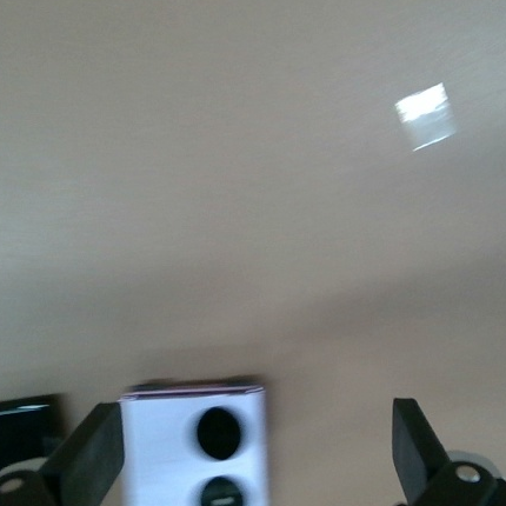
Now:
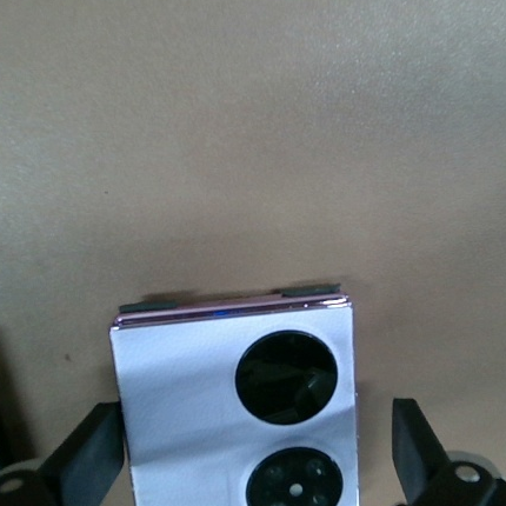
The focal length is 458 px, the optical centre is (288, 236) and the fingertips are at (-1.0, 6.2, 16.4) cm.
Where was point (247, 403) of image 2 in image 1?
[197, 446]
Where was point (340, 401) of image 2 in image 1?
[249, 450]
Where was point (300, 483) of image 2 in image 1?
[230, 496]
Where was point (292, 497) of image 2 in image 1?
[223, 504]
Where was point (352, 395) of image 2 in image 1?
[257, 446]
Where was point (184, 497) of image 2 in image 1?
[158, 500]
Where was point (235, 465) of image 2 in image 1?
[190, 483]
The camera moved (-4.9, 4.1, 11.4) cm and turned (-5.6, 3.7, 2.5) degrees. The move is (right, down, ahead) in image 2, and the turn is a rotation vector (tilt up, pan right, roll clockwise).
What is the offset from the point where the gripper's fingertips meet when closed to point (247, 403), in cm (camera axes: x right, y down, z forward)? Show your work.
In image 1: (197, 446)
Lens distortion: small
Without the rotation = (197, 446) rotated by (5.6, -3.7, -2.5) degrees = (178, 401)
Parallax in x = 178 - 247 = -69 px
Pixels from centre = 178 - 288 = -110 px
Depth = (focal length * move right - pixels from centre * move ahead) / parallax = (458 * (-4.9) - (-110) * 11.4) / (-69) = (-2244.2 - (-1254)) / (-69) = -990.2 / (-69) = 14.4 cm
Right of the camera = (x - centre x) * depth / focal length = (247 - 288) * 14.4 / 458 = -1.3 cm
Down from the camera = (y - centre y) * depth / focal length = (403 - 236) * 14.4 / 458 = 5.3 cm
From the fingertips = (right, down, depth) - fingertips = (-1.3, 5.3, 14.4) - (-1.0, 6.2, 16.4) = (-0.3, -0.9, -2.0) cm
Between the fingers? maybe
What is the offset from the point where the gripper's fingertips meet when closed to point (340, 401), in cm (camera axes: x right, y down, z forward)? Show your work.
In image 1: (249, 450)
Lens distortion: small
Without the rotation = (249, 450) rotated by (5.6, -3.7, -2.5) degrees = (229, 401)
Parallax in x = 229 - 340 = -111 px
Pixels from centre = 229 - 288 = -59 px
Depth = (focal length * move right - pixels from centre * move ahead) / parallax = (458 * (-4.9) - (-59) * 11.4) / (-111) = (-2244.2 - (-672.6)) / (-111) = -1571.6 / (-111) = 14.2 cm
Right of the camera = (x - centre x) * depth / focal length = (340 - 288) * 14.2 / 458 = 1.6 cm
Down from the camera = (y - centre y) * depth / focal length = (401 - 236) * 14.2 / 458 = 5.1 cm
From the fingertips = (right, down, depth) - fingertips = (1.6, 5.1, 14.2) - (-1.0, 6.2, 16.4) = (2.6, -1.1, -2.2) cm
Between the fingers? maybe
